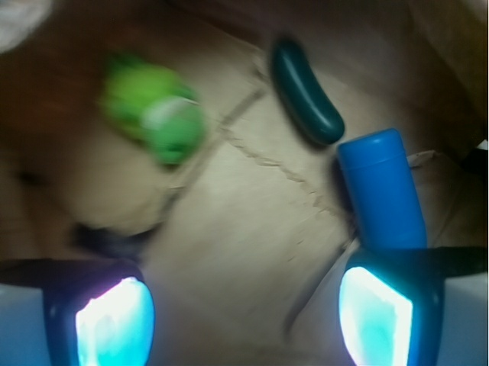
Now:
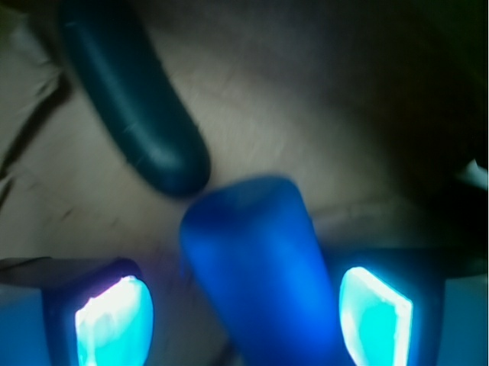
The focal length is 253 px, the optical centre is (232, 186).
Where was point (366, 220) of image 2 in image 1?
[418, 166]
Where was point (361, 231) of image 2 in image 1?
[415, 172]
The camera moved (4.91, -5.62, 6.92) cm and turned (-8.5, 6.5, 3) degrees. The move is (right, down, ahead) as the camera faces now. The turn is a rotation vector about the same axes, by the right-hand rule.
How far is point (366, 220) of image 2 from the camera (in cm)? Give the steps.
Match in image 1: (418, 166)
Lens distortion: too large to triangulate
Depth by eye ≈ 9.7 cm
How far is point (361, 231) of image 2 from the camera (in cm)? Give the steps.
Match in image 1: (415, 172)
Lens distortion: too large to triangulate
Depth by eye ≈ 9.6 cm
